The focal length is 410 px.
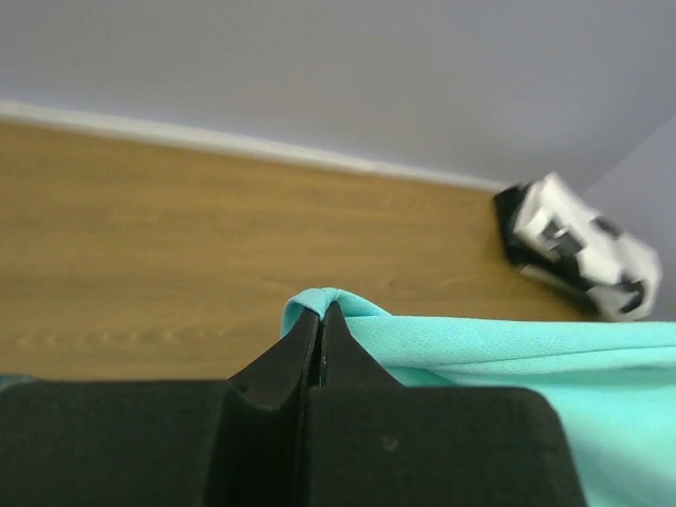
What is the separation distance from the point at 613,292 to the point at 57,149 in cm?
85.0

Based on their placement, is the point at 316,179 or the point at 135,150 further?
the point at 316,179

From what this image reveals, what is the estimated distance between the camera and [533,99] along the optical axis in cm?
71.5

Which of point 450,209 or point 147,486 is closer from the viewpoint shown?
point 147,486

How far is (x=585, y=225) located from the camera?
0.704 meters

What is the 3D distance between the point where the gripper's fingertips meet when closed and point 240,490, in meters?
0.106

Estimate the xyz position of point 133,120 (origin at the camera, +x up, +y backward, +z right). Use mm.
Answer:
(203, -605, -306)

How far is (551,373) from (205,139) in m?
0.599

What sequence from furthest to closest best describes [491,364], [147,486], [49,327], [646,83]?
[646,83] > [49,327] > [491,364] > [147,486]

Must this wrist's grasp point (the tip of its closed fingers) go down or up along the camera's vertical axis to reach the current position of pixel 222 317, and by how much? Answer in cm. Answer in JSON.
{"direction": "down", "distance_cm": 5.1}

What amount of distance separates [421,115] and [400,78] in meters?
0.088

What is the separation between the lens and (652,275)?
27.50 inches

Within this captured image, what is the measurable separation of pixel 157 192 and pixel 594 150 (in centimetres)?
84.2

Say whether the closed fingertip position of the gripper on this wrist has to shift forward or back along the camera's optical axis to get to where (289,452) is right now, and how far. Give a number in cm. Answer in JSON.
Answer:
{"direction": "back", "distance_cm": 9.6}

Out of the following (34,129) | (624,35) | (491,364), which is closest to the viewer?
(491,364)

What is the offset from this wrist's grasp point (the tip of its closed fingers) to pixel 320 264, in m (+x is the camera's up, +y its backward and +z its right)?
(0.010, -0.434, -0.022)

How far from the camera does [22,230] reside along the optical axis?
45.8cm

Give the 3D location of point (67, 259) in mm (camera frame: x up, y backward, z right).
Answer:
(-1, -459, -307)

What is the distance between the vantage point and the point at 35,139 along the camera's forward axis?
52.7 cm

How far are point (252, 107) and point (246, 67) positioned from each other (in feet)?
0.221

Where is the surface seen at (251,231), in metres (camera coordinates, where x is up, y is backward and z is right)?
(0.037, -0.570, -0.122)

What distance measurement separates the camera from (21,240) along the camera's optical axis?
0.453 m

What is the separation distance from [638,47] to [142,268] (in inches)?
32.08

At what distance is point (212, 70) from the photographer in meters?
0.578

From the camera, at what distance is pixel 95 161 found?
54.2cm

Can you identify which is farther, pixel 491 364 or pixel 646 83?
pixel 646 83

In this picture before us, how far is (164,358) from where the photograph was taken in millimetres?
440
